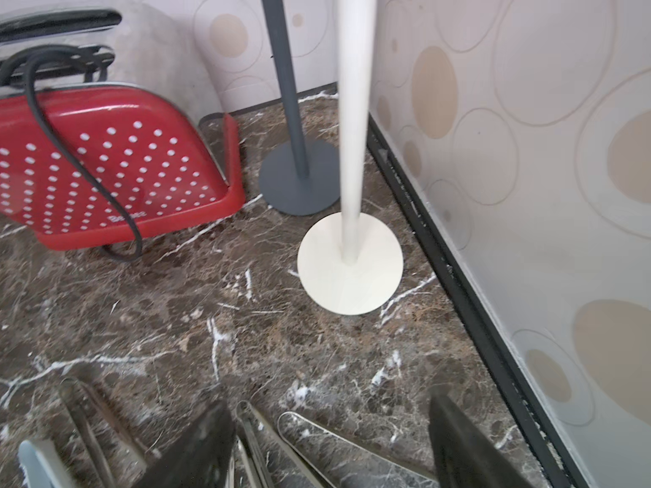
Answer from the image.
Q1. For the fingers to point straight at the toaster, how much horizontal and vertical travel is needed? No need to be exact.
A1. left by 18 cm, up by 7 cm

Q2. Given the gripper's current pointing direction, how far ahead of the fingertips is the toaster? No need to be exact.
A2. 23 cm

